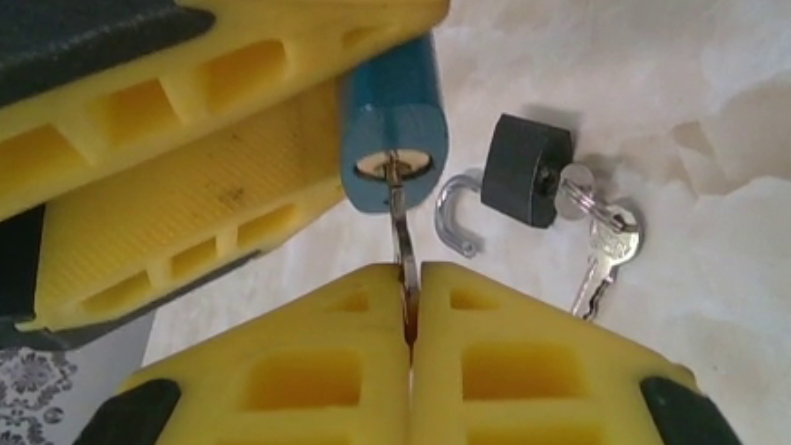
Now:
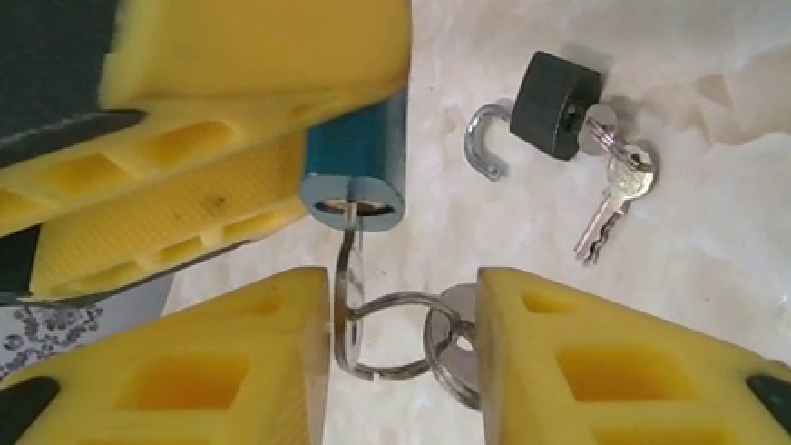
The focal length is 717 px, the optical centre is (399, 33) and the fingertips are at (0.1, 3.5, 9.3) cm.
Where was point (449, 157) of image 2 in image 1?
[419, 234]
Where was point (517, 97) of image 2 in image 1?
[486, 164]
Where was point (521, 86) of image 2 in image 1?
[489, 152]
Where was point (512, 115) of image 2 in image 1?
[482, 184]
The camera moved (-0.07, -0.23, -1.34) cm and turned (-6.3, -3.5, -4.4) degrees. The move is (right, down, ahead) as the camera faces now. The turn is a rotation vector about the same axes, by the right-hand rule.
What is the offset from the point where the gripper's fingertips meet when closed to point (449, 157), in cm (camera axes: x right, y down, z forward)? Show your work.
In image 1: (419, 234)
Lens distortion: small
With the camera's turn undone = (419, 234) rotated by (6.3, 3.5, 4.4) degrees = (450, 154)
Shift in y = 154 - 157 = -3 px, too small to triangulate
Estimated depth: about 30.6 cm
Right of the camera = (x - centre x) * depth / focal length = (449 - 399) * 30.6 / 717 = 2.1 cm
Down from the camera = (y - centre y) * depth / focal length = (157 - 33) * 30.6 / 717 = 5.3 cm
Offset = (right, down, depth) - fingertips = (2.1, 5.3, 30.6) - (0.1, 3.5, 9.3) = (2.0, 1.8, 21.3) cm
If I closed now, would that point be between the fingertips? no
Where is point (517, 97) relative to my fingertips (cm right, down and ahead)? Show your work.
In image 1: (486, 164)
Lens distortion: small
With the camera's turn undone = (486, 164) rotated by (6.3, 3.5, 4.4) degrees = (522, 93)
Shift in x = 522 - 517 = 5 px, too small to triangulate
Estimated depth: about 25.5 cm
Right of the camera = (x - centre x) * depth / focal length = (517 - 399) * 25.5 / 717 = 4.2 cm
Down from the camera = (y - centre y) * depth / focal length = (97 - 33) * 25.5 / 717 = 2.3 cm
Offset = (right, down, depth) - fingertips = (4.2, 2.3, 25.5) - (0.1, 3.5, 9.3) = (4.1, -1.2, 16.2) cm
If I closed now, would that point be between the fingertips? no
